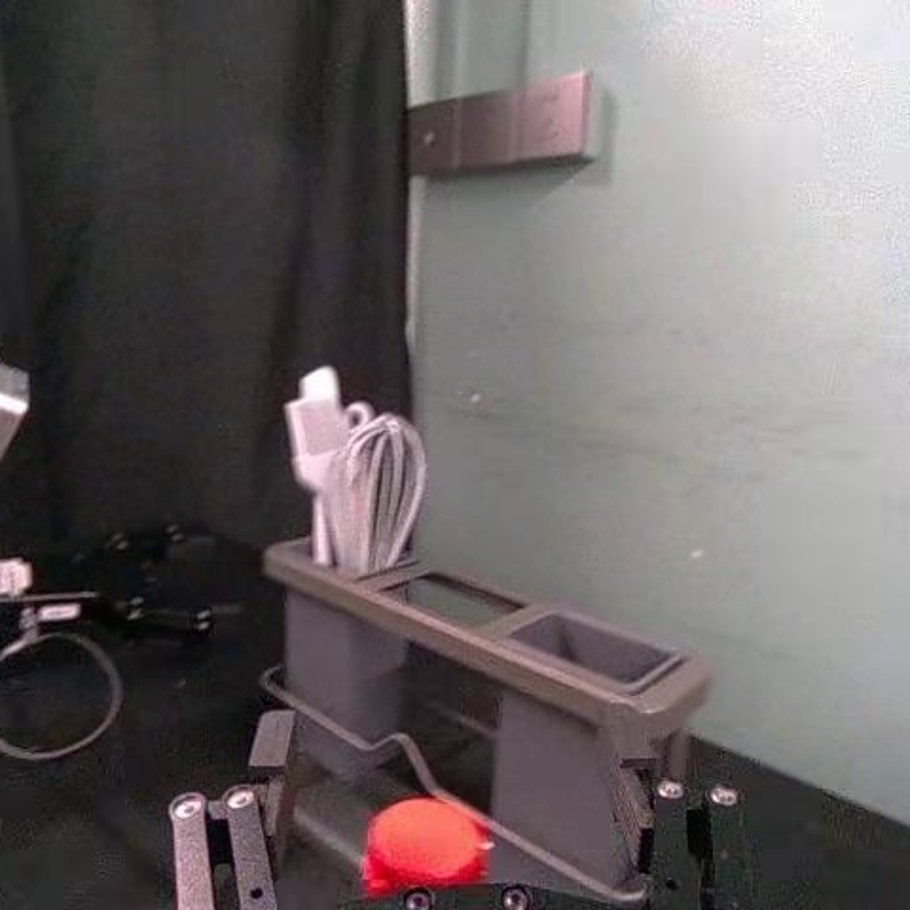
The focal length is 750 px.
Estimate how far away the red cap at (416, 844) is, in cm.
17.9
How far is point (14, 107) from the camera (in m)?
0.75
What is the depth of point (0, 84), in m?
0.74
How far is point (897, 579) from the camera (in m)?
0.70
